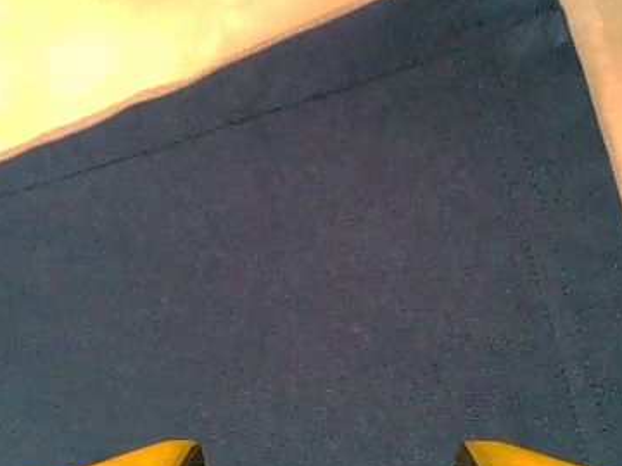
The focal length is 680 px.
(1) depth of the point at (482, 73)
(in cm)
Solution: The camera is 17.4cm from the point at (482, 73).
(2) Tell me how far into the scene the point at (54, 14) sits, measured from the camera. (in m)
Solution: Looks like 0.207m.
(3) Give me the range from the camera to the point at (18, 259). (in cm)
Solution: Looks like 21.3cm.
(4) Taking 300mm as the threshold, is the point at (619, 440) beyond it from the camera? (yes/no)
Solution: No
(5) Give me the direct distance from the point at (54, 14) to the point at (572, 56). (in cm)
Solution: My estimate is 15.1cm.
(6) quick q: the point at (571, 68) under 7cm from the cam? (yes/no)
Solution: No
